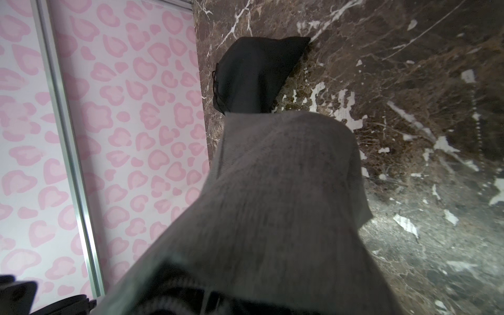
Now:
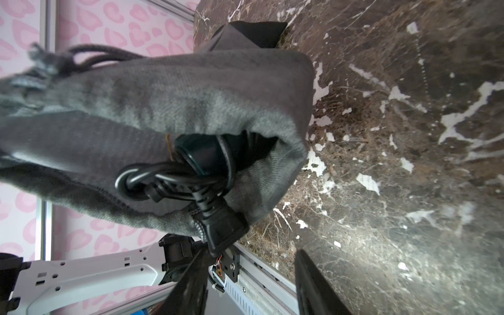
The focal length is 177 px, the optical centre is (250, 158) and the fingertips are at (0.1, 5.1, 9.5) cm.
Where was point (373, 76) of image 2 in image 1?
[416, 120]
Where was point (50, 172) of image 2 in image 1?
out of view
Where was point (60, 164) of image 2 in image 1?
out of view
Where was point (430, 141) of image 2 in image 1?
[480, 200]
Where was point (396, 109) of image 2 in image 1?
[442, 160]
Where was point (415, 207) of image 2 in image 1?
[457, 258]
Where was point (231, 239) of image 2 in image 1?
out of view
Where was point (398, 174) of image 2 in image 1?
[440, 223]
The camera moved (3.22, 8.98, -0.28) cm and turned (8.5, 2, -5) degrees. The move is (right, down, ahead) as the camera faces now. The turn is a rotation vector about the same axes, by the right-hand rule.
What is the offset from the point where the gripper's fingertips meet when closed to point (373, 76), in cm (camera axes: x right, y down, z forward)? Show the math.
Match in image 1: (416, 120)
Lens distortion: small
Without the rotation = (416, 120) rotated by (-8.5, -2, 5) degrees = (404, 161)
Parallax in y = 161 − 76 = 85 px
Pixels from centre = 161 − 158 = 3 px
Depth = (focal length × move down − pixels from centre × move ahead) / parallax = (177 × 8.98 − 3 × (-0.28)) / 85 = (1589.46 − (-0.84)) / 85 = 1590.3 / 85 = 18.7 cm
Right of the camera ≈ 13.1 cm
Down from the camera ≈ -8.0 cm
Offset = (right, down, depth) − fingertips = (13.1, -8.0, 18.7) − (0.1, 5.1, 9.5) = (13.0, -13.1, 9.2) cm
Is that point where the fingertips would close? no
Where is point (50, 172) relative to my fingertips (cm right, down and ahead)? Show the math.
Match in image 1: out of view, so can't triangulate
Depth ≈ 8.8 cm
Right of the camera = (x − centre x) × depth / focal length = (50 − 250) × 8.8 / 177 = -9.9 cm
Down from the camera = (y − centre y) × depth / focal length = (172 − 158) × 8.8 / 177 = 0.7 cm
Offset = (right, down, depth) − fingertips = (-9.9, 0.7, 8.8) − (0.1, 5.1, 9.5) = (-10.0, -4.4, -0.7) cm
Is that point where the fingertips would close? no
